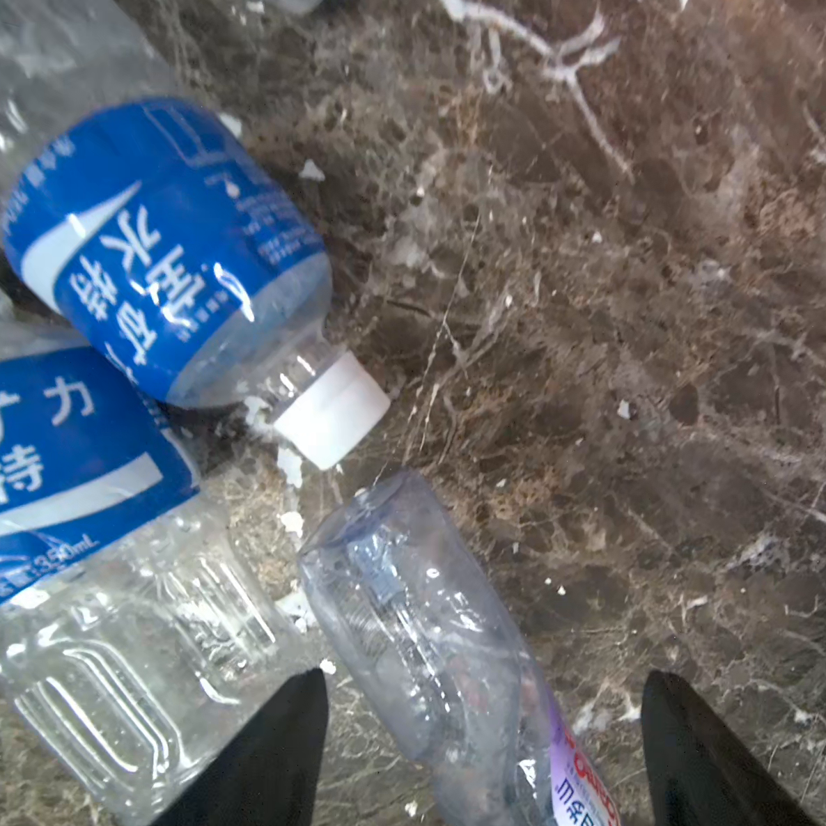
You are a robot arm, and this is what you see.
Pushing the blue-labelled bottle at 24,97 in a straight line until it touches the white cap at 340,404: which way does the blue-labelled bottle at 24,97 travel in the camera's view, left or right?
right
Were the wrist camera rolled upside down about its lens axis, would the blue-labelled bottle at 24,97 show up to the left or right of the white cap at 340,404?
right
